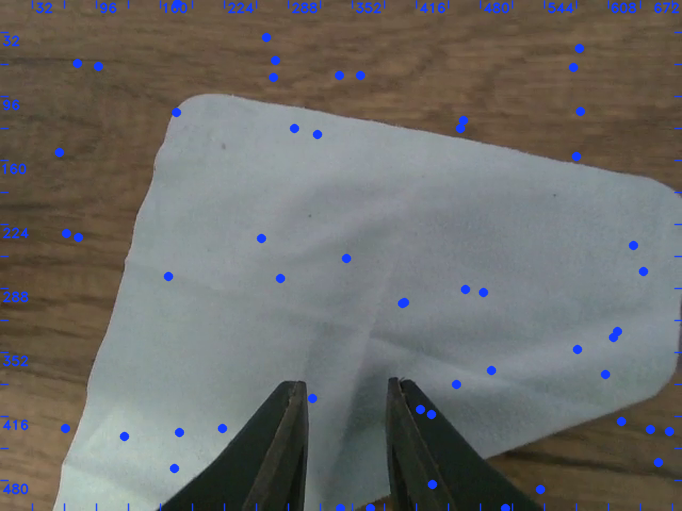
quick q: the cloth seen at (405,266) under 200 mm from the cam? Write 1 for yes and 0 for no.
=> 1
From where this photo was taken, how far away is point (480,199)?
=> The depth is 101 mm.
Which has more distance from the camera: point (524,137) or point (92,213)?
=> Point (92,213), by depth.
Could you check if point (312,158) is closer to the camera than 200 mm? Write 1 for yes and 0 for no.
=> 1
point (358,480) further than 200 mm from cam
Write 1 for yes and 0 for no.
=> 0
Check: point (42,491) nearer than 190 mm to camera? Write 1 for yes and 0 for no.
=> 1
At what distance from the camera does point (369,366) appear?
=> That's 101 mm.
